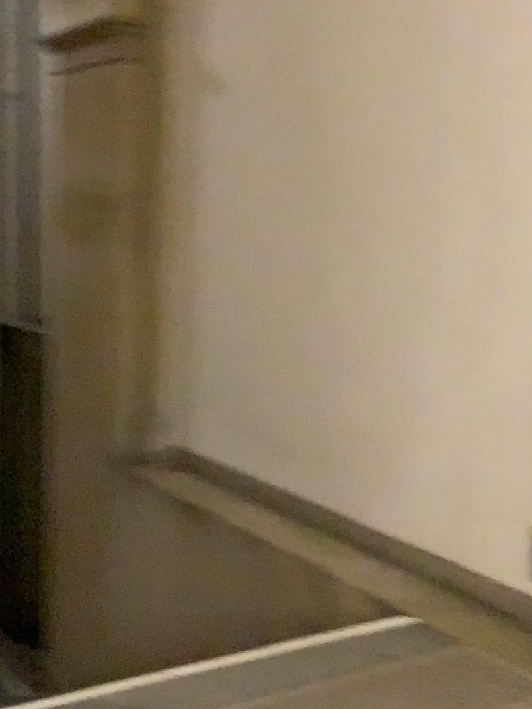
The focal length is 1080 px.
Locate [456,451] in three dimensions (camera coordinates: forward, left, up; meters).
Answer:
(4.29, -0.75, -0.38)

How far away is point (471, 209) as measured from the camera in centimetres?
415

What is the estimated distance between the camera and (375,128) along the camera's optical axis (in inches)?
182

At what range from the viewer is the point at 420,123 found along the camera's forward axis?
438 centimetres

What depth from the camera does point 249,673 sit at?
3.49 meters

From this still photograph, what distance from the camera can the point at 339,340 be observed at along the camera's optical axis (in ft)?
16.1

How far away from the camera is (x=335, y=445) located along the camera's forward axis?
4975mm

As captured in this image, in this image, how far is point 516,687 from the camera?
11.3 ft

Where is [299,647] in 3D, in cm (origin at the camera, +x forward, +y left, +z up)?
(368, -11, -100)

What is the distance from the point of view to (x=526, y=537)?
3987 millimetres

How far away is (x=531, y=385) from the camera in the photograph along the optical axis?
12.9ft
